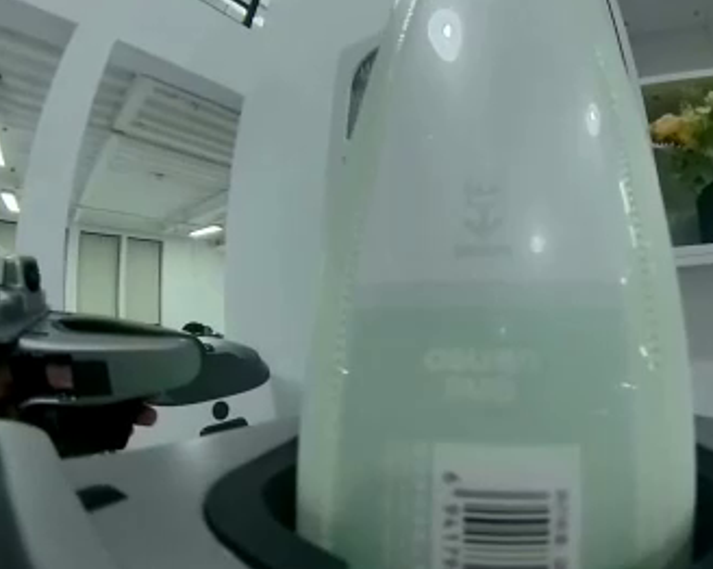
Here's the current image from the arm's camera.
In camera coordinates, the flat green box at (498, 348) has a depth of 54 millimetres.
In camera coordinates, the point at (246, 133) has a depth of 1781 millimetres.
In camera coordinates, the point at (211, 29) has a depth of 1757 millimetres.
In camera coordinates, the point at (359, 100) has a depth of 772 millimetres.
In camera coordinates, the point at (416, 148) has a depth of 75 millimetres.
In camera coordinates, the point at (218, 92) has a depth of 1926 millimetres.
